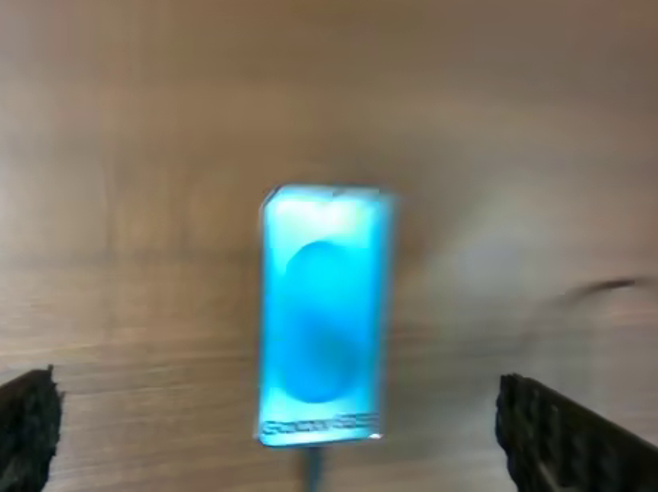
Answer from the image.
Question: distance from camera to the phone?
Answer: about 26.5 centimeters

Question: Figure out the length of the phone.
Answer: about 14.9 centimeters

